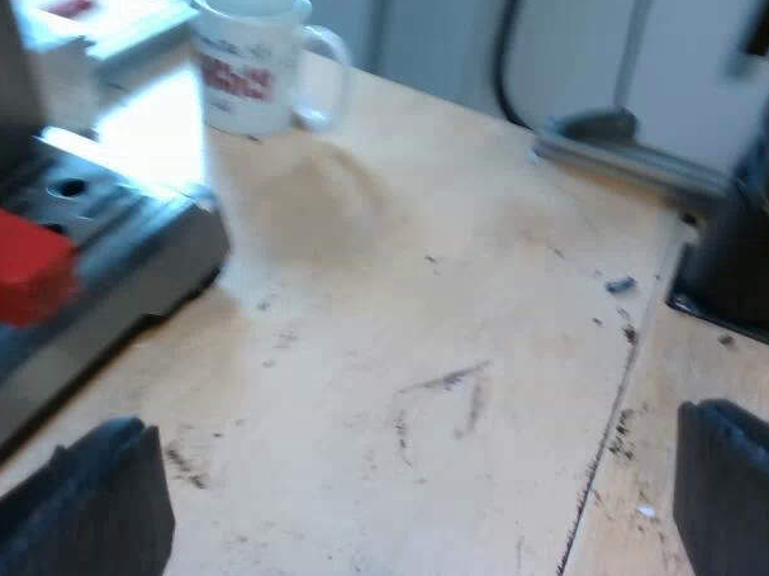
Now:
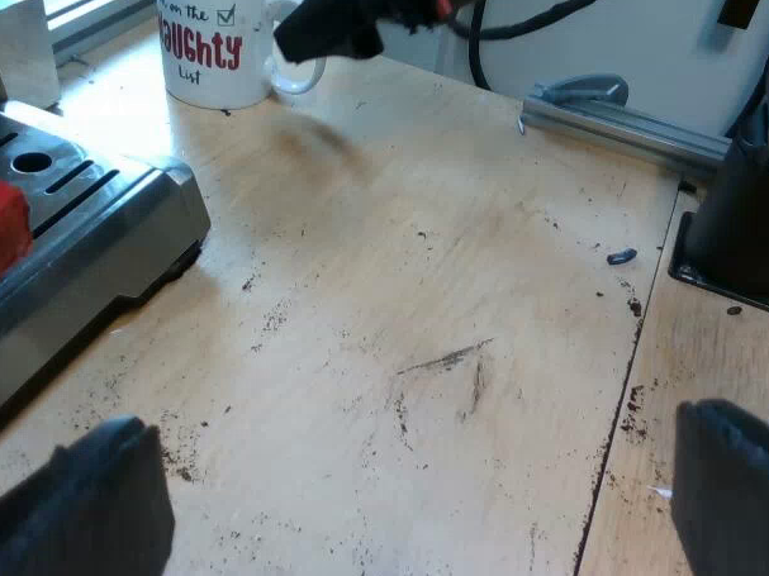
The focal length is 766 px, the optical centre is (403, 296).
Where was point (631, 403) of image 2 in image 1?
[620, 425]
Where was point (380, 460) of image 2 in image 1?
[379, 473]
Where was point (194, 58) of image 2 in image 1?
[227, 89]
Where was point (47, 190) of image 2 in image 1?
[82, 214]
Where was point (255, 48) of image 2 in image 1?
[282, 81]
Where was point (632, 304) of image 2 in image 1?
[628, 331]
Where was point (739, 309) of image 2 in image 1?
[730, 338]
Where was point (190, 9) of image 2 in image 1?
[223, 43]
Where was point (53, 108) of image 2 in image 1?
[90, 132]
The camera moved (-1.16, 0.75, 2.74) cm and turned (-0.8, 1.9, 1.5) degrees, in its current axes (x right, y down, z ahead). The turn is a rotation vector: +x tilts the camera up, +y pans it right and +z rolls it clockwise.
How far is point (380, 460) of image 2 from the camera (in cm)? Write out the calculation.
Match in image 1: (379, 473)
Lens distortion: small
Corrected for the turn = (379, 473) rotated by (0.8, -1.9, -1.5) degrees = (358, 463)
Disparity in x = 358 - 380 = -22 px
Pixels from centre = 358 - 403 = -45 px
Depth = (focal length × move right - pixels from centre × move ahead) / disparity = (766 × (-1.16) - (-45) × 2.74) / (-22) = (-888.56 - (-123.3)) / (-22) = -765.26 / (-22) = 34.8 cm
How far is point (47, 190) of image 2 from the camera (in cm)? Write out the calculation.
Match in image 1: (82, 214)
Lens distortion: small
Corrected for the turn = (82, 214) rotated by (0.8, -1.9, -1.5) degrees = (49, 211)
Disparity in y = 211 - 190 = 21 px
Pixels from centre = 211 - 296 = -85 px
Depth = (focal length × move down - pixels from centre × move ahead) / disparity = (766 × 0.75 - (-85) × 2.74) / 21 = (574.5 - (-232.9)) / 21 = 807.4 / 21 = 38.4 cm
